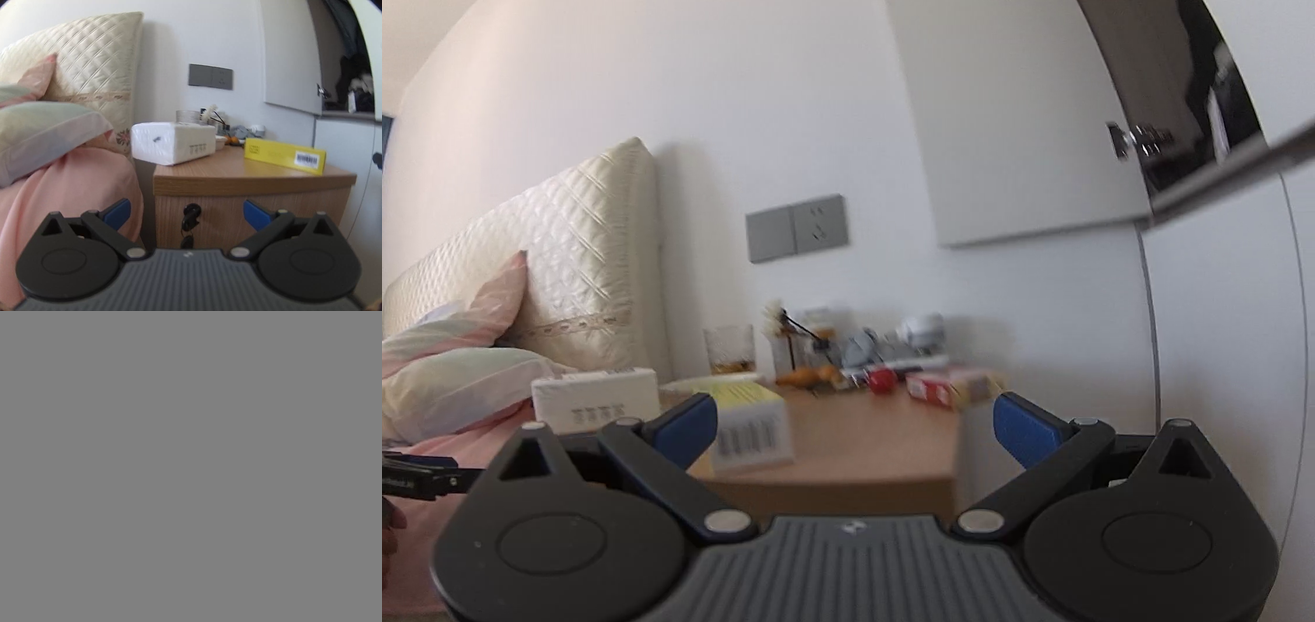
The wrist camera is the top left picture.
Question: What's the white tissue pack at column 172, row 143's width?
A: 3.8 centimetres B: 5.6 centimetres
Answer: B

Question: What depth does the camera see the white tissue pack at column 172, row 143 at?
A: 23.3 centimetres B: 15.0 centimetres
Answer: A

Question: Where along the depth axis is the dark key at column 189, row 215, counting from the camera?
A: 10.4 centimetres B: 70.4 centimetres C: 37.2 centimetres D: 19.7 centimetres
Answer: D

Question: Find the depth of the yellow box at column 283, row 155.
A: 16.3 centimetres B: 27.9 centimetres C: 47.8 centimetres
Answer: B

